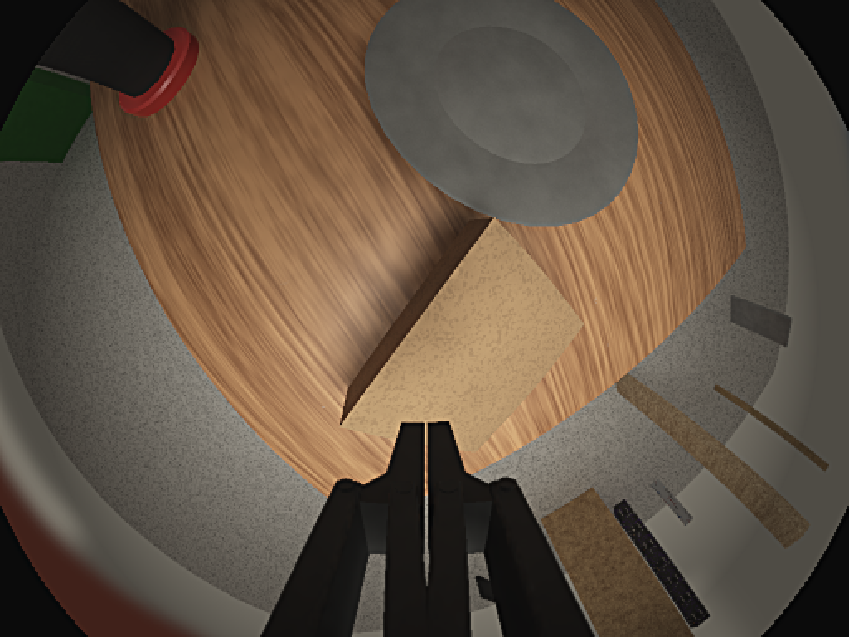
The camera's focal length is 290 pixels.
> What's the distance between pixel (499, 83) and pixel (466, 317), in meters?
0.18 meters.
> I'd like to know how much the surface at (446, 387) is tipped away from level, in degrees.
20 degrees.
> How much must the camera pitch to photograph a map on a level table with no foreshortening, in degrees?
19 degrees.
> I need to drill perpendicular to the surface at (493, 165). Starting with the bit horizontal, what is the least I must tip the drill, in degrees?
71 degrees.
